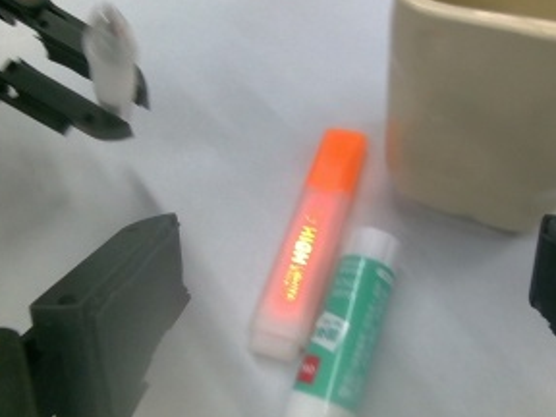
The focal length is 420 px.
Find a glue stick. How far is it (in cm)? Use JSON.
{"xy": [329, 390], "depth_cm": 14.5}
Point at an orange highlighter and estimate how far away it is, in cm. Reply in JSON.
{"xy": [300, 277], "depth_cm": 18.1}
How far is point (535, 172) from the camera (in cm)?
15.1
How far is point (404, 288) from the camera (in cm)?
18.8
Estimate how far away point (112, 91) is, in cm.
15.0
